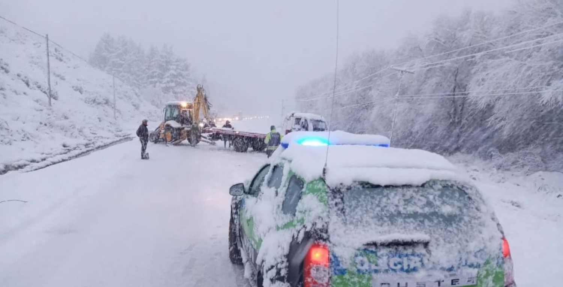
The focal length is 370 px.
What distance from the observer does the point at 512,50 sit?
773 inches

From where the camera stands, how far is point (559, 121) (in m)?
18.6

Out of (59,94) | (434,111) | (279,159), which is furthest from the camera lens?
(59,94)

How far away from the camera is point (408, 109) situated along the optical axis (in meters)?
32.3

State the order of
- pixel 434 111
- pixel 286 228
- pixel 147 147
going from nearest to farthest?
pixel 286 228, pixel 147 147, pixel 434 111

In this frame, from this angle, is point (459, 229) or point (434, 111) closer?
point (459, 229)

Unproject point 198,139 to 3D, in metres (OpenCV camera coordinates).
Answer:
(-5.66, -0.30, 25.61)

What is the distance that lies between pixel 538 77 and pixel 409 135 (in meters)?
17.2

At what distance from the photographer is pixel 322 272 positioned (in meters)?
2.47

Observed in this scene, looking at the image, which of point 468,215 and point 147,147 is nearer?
point 468,215

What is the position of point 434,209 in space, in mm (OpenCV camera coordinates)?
(1120, 478, 2734)

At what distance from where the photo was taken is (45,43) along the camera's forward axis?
5884cm

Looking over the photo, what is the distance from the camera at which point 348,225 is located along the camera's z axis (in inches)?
101

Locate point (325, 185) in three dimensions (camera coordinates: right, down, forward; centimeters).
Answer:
(32, 30, 272)

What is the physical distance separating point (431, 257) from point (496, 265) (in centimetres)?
56

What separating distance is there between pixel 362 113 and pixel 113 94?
35265 mm

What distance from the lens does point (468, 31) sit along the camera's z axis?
92.2ft

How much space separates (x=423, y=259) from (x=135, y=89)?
278 feet

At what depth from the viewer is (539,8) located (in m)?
19.5

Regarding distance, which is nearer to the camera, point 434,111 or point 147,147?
point 147,147

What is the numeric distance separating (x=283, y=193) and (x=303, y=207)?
614 millimetres

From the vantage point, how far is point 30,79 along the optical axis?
1399 inches

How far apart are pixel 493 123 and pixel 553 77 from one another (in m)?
7.22
